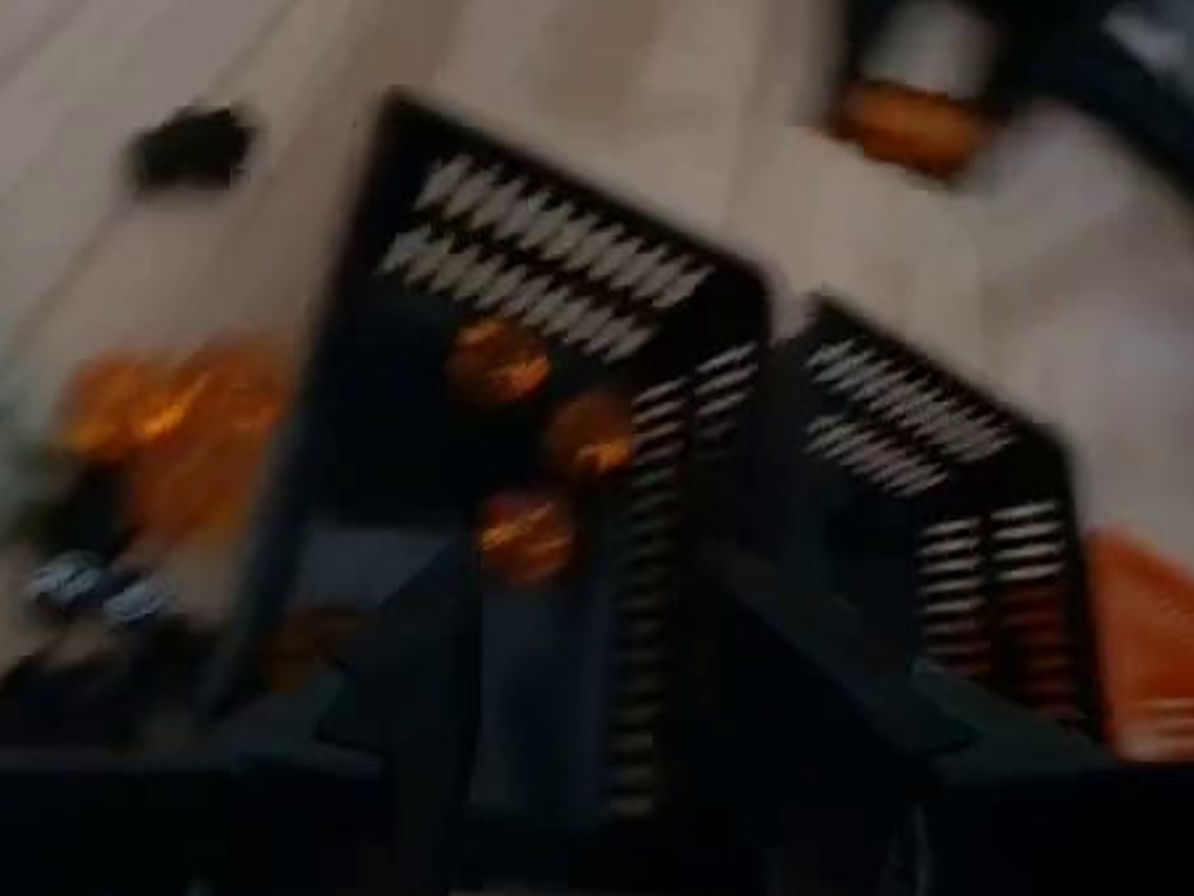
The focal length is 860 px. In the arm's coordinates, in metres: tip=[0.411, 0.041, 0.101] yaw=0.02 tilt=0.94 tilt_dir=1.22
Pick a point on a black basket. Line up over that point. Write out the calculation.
Black basket: pixel (933, 511)
Going straight down, the gripper lands at: (372, 727)
Gap right in the image ≈ 0.187 m
Gap up in the image ≈ 0.084 m
Image right, in the arm's axes = (cos(yaw), sin(yaw)) = (cos(0.02), sin(0.02)) = (1.000, 0.020)
Image up, in the arm's axes = (-sin(yaw), cos(yaw)) = (-0.020, 1.000)
Move = gap right × image right + gap up × image up = 0.187 × (1.000, 0.020) + 0.084 × (-0.020, 1.000) = (0.185, 0.088) m
Goal = tip + move = (0.411, 0.041) + (0.185, 0.088) = (0.596, 0.129) m
Length of the move = √(0.185² + 0.088²) = 0.205 m
Lined up to begin with (within 0.02 m)? 0.205 ≥ 0.02, so no
